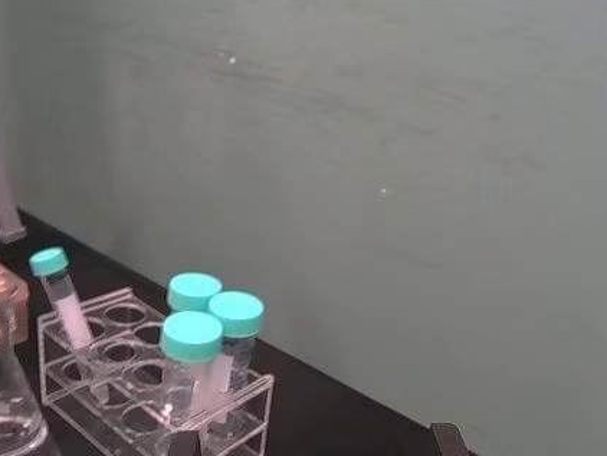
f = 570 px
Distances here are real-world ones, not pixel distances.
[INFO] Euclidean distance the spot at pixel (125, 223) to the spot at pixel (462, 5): 81.6 centimetres
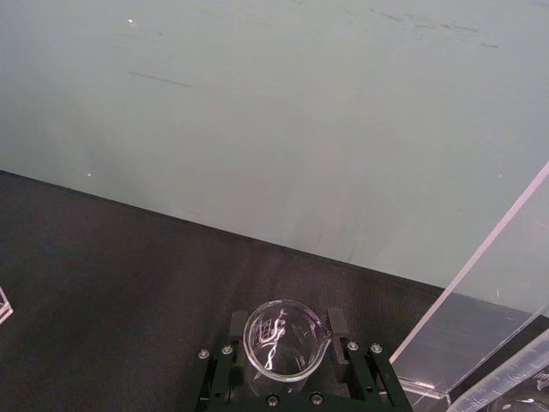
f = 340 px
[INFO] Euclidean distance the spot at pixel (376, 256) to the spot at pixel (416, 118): 35.1 centimetres
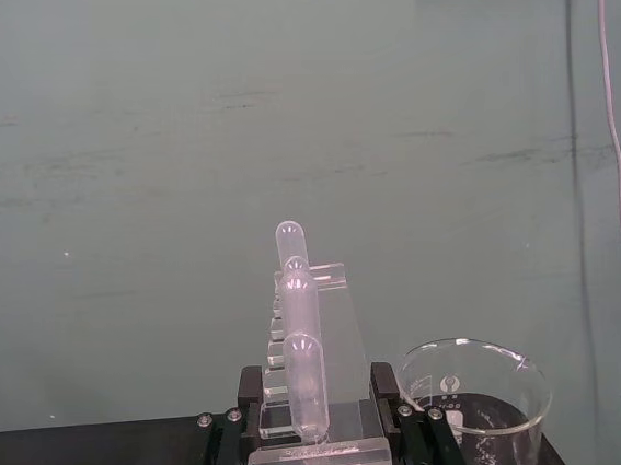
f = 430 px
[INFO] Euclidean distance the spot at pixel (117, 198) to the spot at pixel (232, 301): 27.1 centimetres
